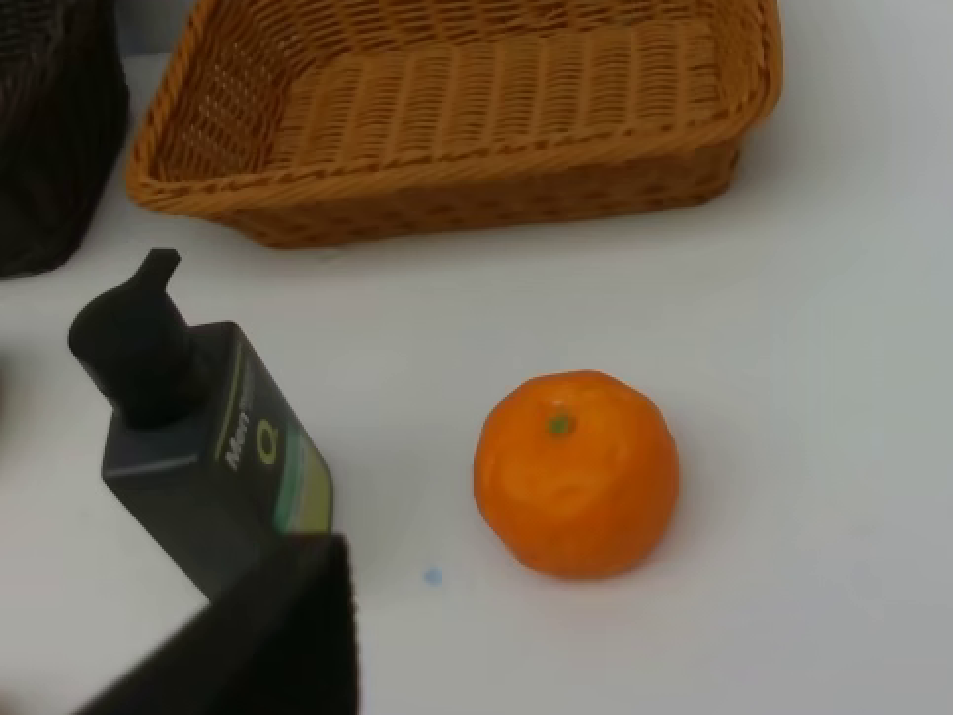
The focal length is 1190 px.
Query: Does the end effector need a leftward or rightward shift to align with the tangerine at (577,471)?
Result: left
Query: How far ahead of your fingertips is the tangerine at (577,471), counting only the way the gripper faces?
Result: ~0.239 m
